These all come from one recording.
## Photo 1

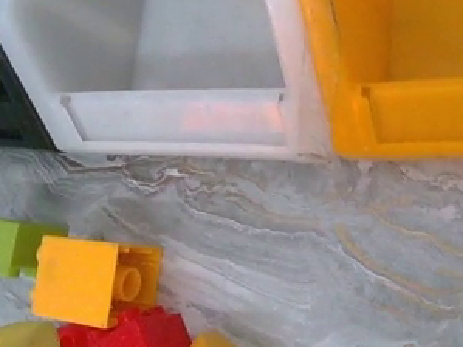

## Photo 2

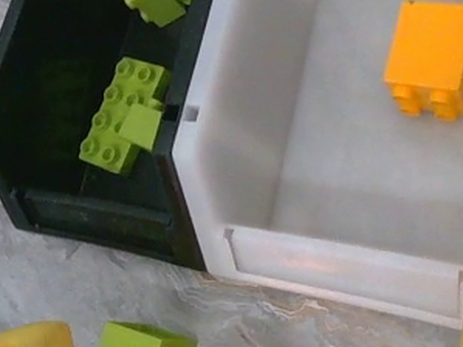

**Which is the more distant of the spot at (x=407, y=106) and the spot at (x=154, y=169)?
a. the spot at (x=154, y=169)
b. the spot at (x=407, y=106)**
a

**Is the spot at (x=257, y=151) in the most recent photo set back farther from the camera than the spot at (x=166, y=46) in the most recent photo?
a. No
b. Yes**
a

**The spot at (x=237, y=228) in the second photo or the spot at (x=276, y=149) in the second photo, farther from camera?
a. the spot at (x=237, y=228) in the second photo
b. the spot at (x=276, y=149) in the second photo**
b

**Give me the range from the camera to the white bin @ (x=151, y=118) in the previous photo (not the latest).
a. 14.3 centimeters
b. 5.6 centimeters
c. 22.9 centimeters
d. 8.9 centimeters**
c

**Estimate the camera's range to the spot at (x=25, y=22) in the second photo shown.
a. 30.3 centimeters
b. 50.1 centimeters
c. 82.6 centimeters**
a

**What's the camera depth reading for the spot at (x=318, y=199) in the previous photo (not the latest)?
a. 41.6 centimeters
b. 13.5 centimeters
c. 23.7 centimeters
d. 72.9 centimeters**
c

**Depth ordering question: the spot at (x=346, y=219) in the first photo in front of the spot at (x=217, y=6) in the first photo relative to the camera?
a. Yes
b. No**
a

